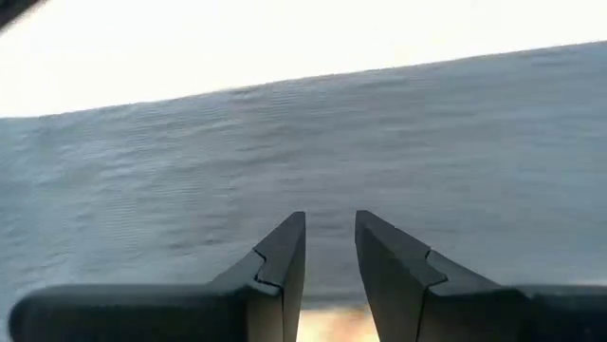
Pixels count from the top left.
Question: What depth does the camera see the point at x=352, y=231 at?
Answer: 0.147 m

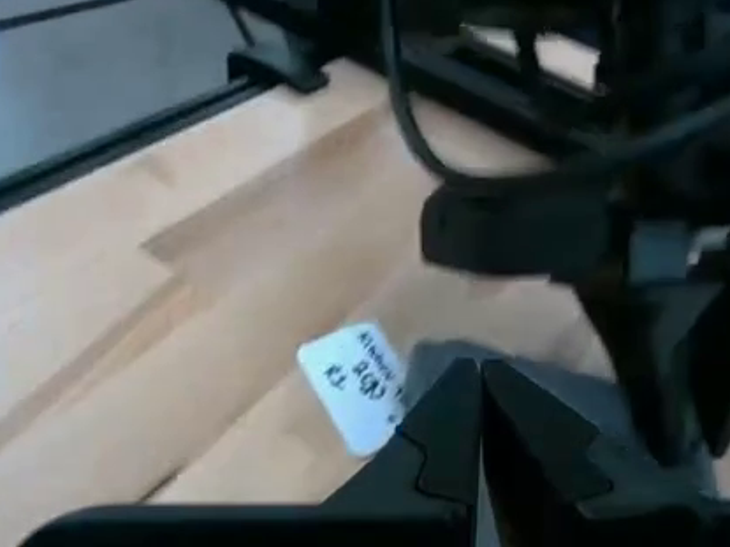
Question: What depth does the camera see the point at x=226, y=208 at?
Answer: 0.268 m

